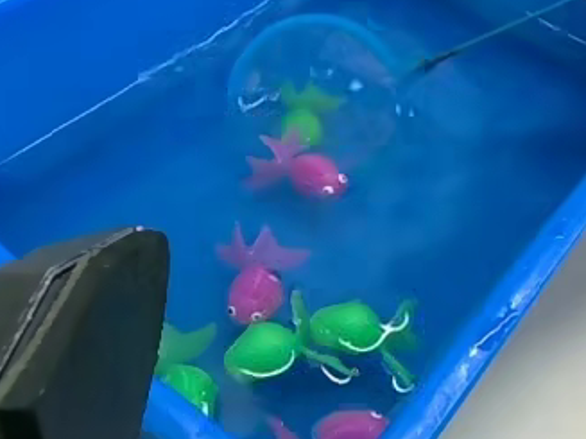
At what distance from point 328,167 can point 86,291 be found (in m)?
0.208

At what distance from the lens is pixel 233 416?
21.5cm

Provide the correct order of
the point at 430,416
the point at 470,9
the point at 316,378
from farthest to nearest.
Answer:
1. the point at 470,9
2. the point at 316,378
3. the point at 430,416

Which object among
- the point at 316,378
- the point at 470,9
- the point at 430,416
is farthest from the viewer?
the point at 470,9

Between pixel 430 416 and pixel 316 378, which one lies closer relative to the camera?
pixel 430 416

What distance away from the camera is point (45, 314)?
6.8 centimetres

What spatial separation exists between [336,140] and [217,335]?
0.101 meters

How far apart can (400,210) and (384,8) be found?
0.415ft

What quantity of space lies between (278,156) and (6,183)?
0.098m

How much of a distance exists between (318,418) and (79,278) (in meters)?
0.156

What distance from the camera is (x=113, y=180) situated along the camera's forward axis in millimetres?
270

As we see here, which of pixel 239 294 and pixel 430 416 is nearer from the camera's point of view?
pixel 430 416

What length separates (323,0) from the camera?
34.6cm

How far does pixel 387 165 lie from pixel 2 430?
9.39 inches

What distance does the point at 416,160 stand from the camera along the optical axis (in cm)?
28.9

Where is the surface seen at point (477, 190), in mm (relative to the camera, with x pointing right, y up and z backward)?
(74, 12, -281)

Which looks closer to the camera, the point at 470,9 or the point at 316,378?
the point at 316,378

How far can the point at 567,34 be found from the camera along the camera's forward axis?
1.079 feet

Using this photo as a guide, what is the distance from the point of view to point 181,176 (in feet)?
0.898

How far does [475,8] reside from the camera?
35.0 cm

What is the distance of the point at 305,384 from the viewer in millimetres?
222

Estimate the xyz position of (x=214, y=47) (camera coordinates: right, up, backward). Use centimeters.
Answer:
(-3.2, 7.2, -31.1)

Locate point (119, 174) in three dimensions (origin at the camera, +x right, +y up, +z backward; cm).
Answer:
(-6.3, 1.6, -27.1)
